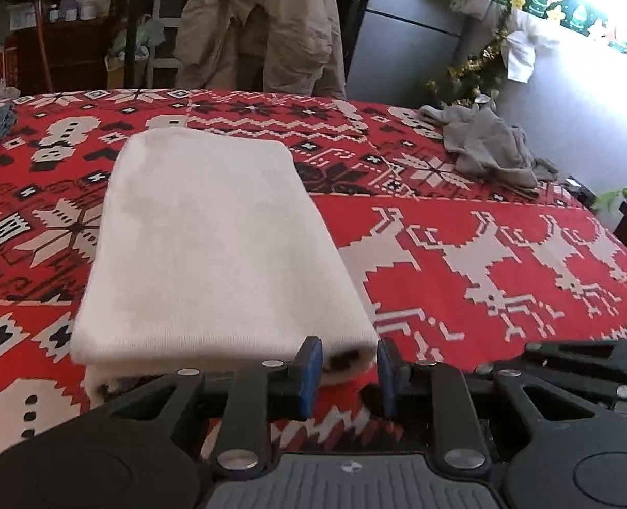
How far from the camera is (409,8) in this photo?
4.611 feet

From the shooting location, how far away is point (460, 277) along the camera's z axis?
28.4cm

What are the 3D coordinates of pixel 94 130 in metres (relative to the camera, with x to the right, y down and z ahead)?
(-0.254, -0.140, 0.373)

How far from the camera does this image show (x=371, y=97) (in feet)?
5.443

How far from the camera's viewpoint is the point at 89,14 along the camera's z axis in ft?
4.146

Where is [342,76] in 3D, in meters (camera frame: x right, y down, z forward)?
(0.083, -0.577, 1.153)

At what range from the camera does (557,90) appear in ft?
3.658

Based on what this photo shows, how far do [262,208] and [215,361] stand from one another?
0.359 ft

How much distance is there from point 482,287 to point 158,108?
1.419 feet

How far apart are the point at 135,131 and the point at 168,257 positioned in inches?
10.89

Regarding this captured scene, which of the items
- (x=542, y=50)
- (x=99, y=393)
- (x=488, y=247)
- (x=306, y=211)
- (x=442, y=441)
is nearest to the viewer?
(x=442, y=441)

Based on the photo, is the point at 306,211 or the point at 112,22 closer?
the point at 306,211

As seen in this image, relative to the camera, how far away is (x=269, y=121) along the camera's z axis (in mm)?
467

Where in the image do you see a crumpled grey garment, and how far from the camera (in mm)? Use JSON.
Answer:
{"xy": [492, 151], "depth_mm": 473}

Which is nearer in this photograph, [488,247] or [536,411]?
[536,411]

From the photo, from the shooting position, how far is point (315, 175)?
372mm

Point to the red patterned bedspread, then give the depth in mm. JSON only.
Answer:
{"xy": [508, 249], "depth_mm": 331}

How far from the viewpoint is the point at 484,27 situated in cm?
137.7

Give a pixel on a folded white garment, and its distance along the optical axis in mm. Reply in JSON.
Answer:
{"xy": [214, 239], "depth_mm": 204}

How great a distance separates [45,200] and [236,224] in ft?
0.626
